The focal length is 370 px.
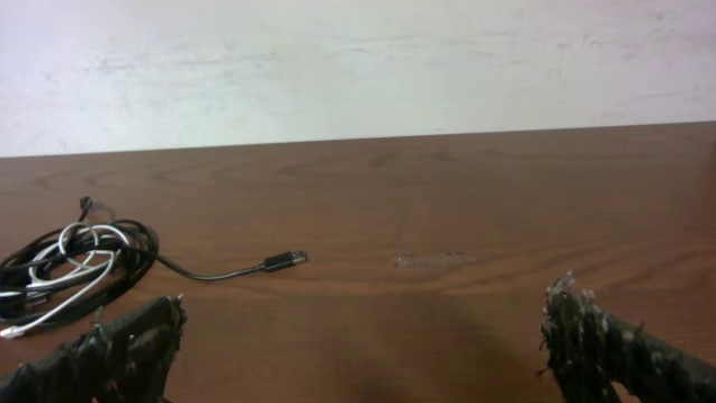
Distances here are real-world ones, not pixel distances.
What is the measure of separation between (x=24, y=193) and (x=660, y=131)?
3.184ft

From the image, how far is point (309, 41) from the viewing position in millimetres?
540

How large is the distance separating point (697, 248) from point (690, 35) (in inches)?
14.52

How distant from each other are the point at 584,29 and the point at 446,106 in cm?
21.7

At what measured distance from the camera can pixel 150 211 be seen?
0.469 metres

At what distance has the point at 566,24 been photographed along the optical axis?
0.517m

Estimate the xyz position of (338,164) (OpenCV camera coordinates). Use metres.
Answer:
(-0.029, -0.054, 0.539)

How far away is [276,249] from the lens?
38.6 centimetres

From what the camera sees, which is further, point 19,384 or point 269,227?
point 269,227

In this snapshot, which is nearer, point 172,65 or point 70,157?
point 172,65

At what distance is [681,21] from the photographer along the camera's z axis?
51.1cm

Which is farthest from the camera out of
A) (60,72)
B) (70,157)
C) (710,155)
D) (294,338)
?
(70,157)

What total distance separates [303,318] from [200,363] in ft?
0.275

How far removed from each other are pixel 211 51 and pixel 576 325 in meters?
0.600

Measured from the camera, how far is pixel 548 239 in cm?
36.6

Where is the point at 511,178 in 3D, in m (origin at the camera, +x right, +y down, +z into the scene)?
(0.198, -0.030, 0.471)

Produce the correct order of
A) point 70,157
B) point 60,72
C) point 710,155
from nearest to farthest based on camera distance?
point 710,155, point 60,72, point 70,157

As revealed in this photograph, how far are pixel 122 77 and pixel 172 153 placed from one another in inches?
5.46

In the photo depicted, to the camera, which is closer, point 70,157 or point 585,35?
point 585,35

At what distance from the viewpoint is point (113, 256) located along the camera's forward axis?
364 mm

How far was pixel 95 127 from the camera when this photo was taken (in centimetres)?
62.3

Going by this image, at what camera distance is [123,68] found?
56.8 centimetres

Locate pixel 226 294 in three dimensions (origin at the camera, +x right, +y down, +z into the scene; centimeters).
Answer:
(-12.1, 8.5, 33.5)
